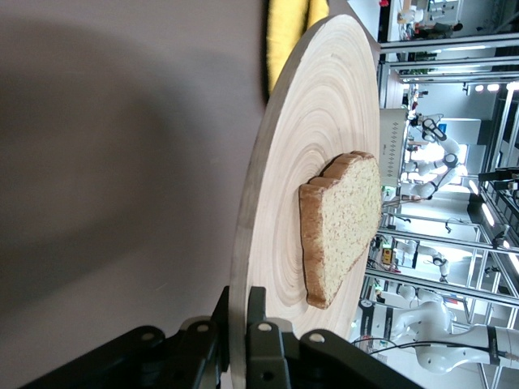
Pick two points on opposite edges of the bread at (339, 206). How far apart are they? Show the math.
True size ≈ 11.5 cm
Edge pixels: (339, 155), (339, 288)
Apparent size = 288 - 155 = 133 px
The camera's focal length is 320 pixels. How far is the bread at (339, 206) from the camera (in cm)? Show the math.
Distance = focal length * true size / apparent size = 320 * 11.5 / 133 = 27.7 cm
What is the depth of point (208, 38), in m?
0.315
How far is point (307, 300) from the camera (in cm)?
25.5
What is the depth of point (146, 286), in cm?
27.7
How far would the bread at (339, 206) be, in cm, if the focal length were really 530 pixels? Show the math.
Distance = focal length * true size / apparent size = 530 * 11.5 / 133 = 45.8 cm
